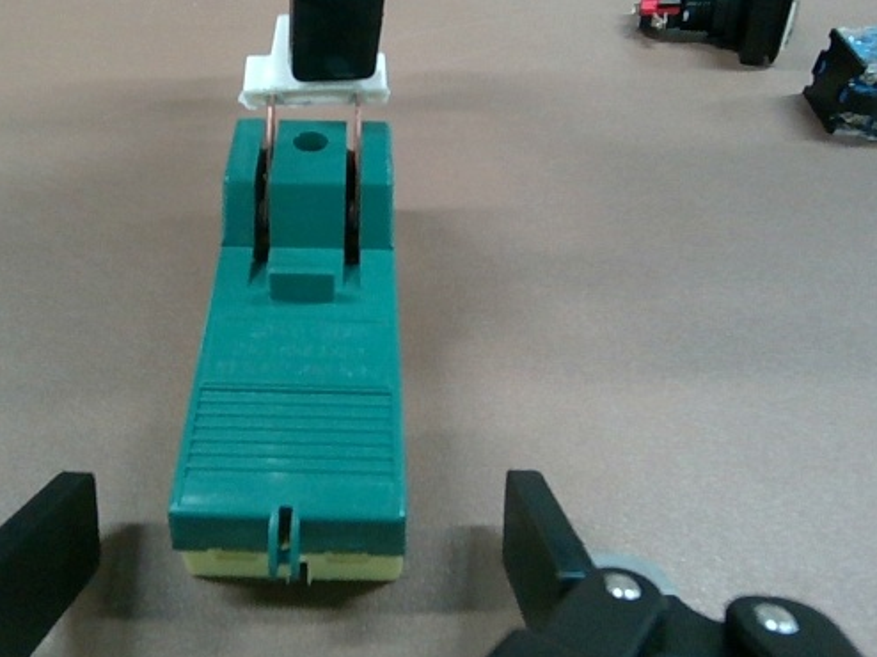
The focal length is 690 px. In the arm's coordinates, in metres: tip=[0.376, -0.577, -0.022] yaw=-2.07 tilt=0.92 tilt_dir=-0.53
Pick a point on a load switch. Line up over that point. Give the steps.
Load switch: at (295, 368)
Where the gripper would land: (301, 509)
Offset right in the image ≈ -0.001 m
Offset up in the image ≈ 0.010 m
Image right, in the arm's axes = (cos(yaw), sin(yaw)) = (cos(-2.07), sin(-2.07)) = (-0.479, -0.878)
Image up, in the arm's axes = (-sin(yaw), cos(yaw)) = (0.878, -0.479)
Move = offset right × image right + offset up × image up = -0.001 × (-0.479, -0.878) + 0.010 × (0.878, -0.479) = (0.009, -0.004) m
Target = tip + move = (0.376, -0.577) + (0.009, -0.004) = (0.385, -0.581) m
Distance to move = √(0.009² + (-0.004)²) = 0.010 m
Already lined up (within 0.02 m)? 0.010 < 0.02, so yes
